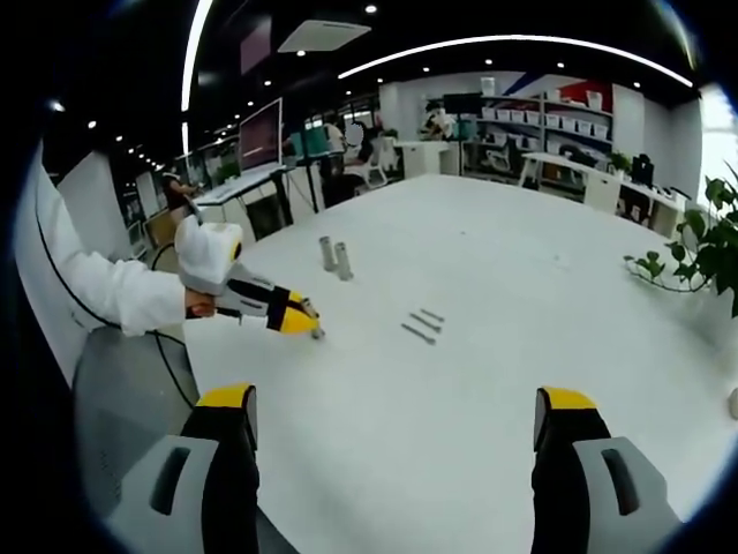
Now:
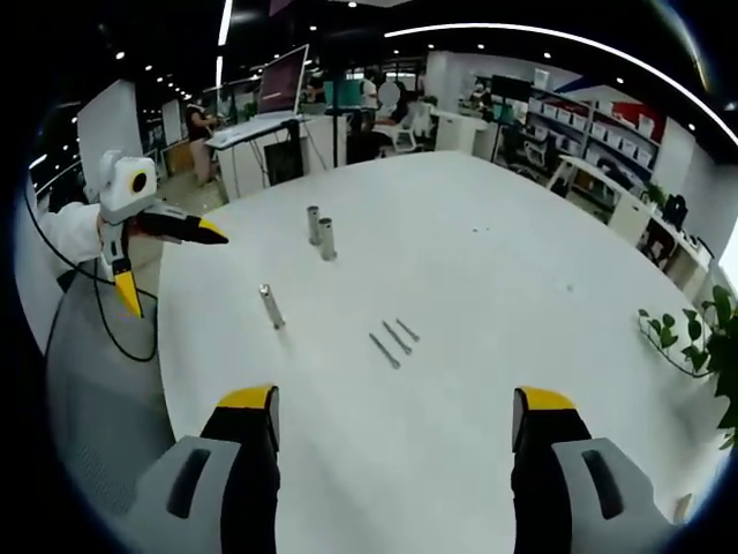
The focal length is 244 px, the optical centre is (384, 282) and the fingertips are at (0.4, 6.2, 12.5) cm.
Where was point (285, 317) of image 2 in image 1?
[323, 329]
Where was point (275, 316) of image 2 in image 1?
[314, 330]
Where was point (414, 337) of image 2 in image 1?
[439, 319]
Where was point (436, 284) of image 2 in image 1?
[444, 278]
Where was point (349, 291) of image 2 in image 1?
[373, 298]
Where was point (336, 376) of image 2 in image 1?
[382, 362]
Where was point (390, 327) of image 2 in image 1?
[417, 315]
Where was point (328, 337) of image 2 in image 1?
[366, 334]
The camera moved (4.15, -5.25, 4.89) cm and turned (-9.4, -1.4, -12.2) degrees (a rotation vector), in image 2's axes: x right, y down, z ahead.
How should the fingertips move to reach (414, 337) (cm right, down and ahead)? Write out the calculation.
In image 1: (439, 319)
Lens distortion: small
Corrected for the turn = (439, 319) rotated by (9.4, 1.4, 12.2) degrees = (440, 290)
Shift in y = 290 − 337 = -47 px
Pixels from centre = 290 − 282 = 8 px
Depth = (focal length × move down − pixels from centre × move ahead) ÷ shift = (244 × (-5.25) − 8 × 4.89) ÷ (-47) = (-1281 − 39.12) ÷ (-47) = -1320.12 ÷ (-47) = 28.1 cm
Right of the camera ≈ 3.5 cm
Down from the camera ≈ 6.5 cm
Offset = (right, down, depth) − fingertips = (3.5, 6.5, 28.1) − (0.4, 6.2, 12.5) = (3.1, 0.3, 15.6) cm
Between the fingers? no
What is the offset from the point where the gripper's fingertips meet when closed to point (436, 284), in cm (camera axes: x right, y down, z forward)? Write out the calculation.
In image 1: (444, 278)
Lens distortion: small
Corrected for the turn = (444, 278) rotated by (9.4, 1.4, 12.2) degrees = (455, 251)
Shift in y = 251 − 284 = -33 px
Pixels from centre = 251 − 282 = -31 px
Depth = (focal length × move down − pixels from centre × move ahead) ÷ shift = (244 × (-5.25) − (-31) × 4.89) ÷ (-33) = (-1281 − (-151.59)) ÷ (-33) = -1129.41 ÷ (-33) = 34.2 cm
Right of the camera = (x − centre x) × depth ÷ focal length = (436 − 384) × 34.2 ÷ 244 = 7.3 cm
Down from the camera = (y − centre y) × depth ÷ focal length = (284 − 282) × 34.2 ÷ 244 = 0.3 cm
Offset = (right, down, depth) − fingertips = (7.3, 0.3, 34.2) − (0.4, 6.2, 12.5) = (6.9, -5.9, 21.7) cm
Between the fingers? no
